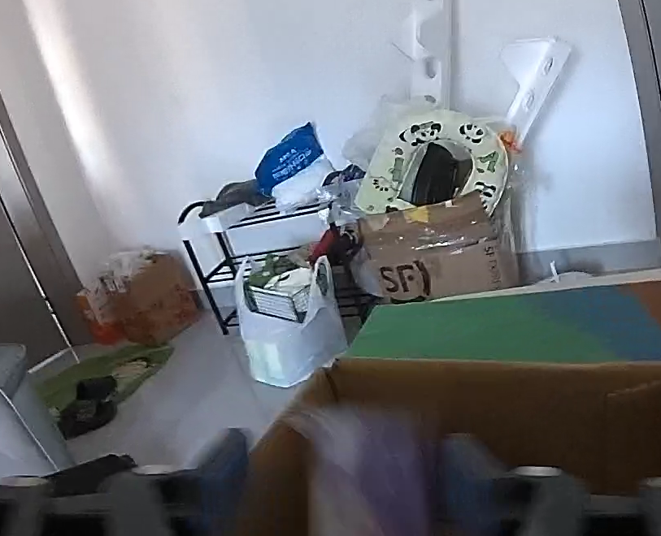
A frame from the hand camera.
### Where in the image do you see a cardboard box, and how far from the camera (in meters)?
(498,413), 0.24 m

